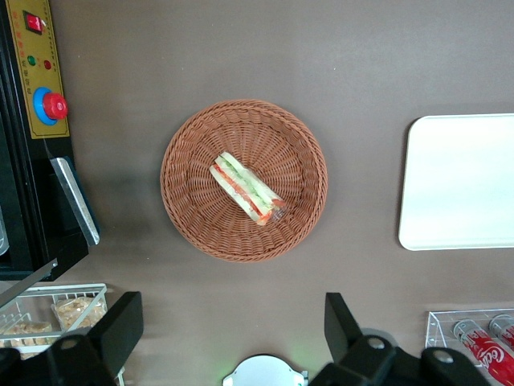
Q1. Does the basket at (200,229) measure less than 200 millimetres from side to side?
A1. no

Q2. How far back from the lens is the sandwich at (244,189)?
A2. ~509 millimetres

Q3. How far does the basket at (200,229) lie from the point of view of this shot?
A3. ~592 millimetres

